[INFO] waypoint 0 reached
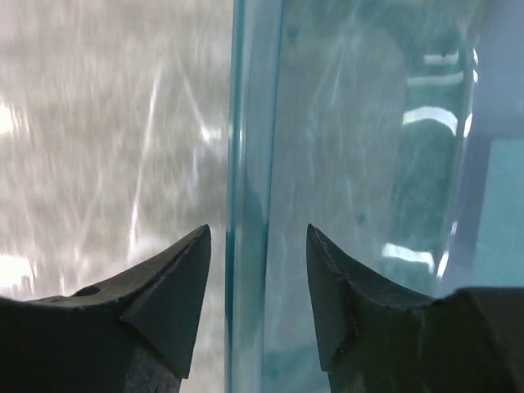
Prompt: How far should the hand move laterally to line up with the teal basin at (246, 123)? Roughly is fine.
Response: left 8 mm

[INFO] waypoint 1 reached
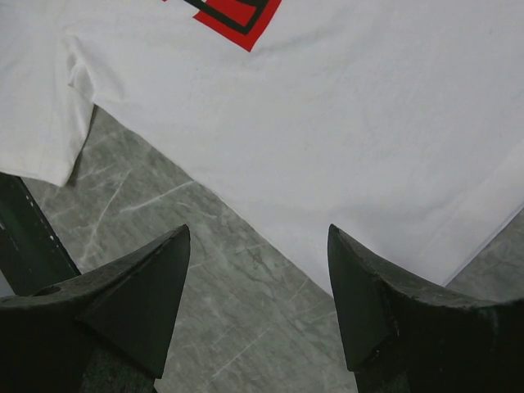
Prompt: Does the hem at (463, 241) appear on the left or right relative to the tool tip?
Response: right

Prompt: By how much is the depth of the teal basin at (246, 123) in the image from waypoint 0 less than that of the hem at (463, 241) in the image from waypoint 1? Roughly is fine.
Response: 33 mm

